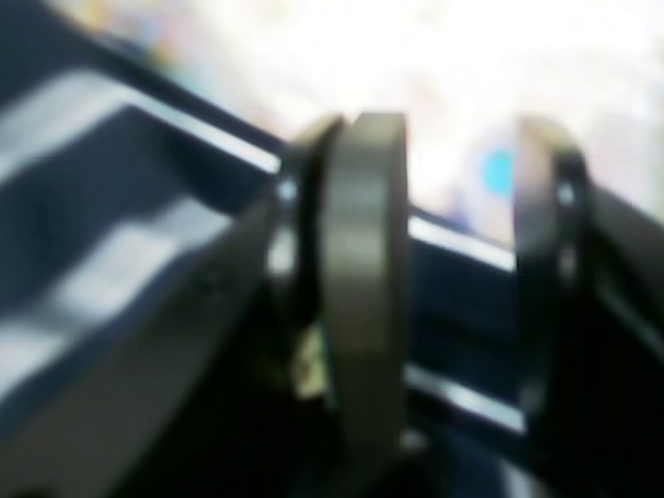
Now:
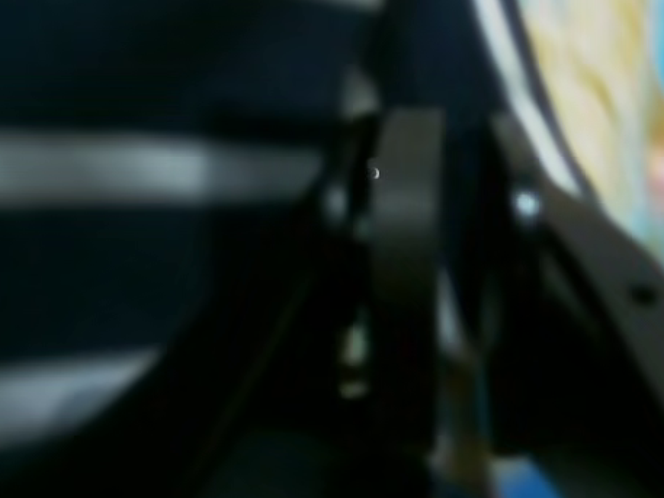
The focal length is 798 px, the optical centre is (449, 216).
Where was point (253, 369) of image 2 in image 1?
on the gripper
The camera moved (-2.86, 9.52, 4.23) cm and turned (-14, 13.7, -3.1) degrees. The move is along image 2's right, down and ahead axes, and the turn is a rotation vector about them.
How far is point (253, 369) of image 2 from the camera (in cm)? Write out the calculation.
Match in image 1: it moves with the camera, so can't triangulate
Estimated depth ≈ 7.2 cm
